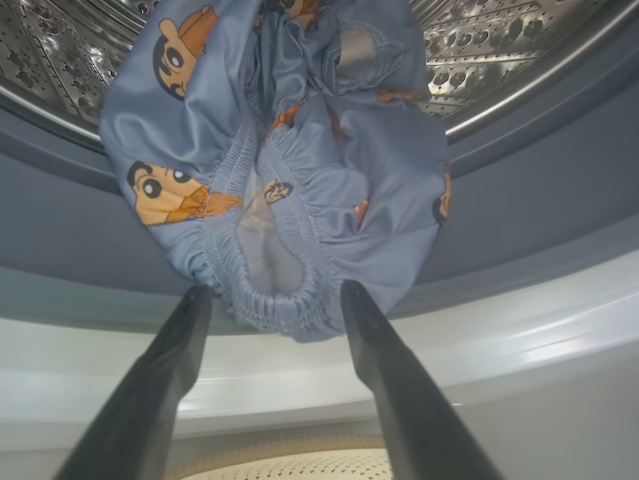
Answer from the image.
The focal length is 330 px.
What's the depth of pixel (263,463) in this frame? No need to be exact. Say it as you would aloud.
twenty-three centimetres
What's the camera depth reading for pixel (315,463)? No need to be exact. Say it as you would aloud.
twenty-four centimetres
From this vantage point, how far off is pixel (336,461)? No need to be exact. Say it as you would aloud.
twenty-five centimetres
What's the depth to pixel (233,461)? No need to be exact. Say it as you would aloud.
twenty-two centimetres
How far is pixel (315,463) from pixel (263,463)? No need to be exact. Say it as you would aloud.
four centimetres
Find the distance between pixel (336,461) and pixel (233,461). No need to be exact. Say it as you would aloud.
eight centimetres
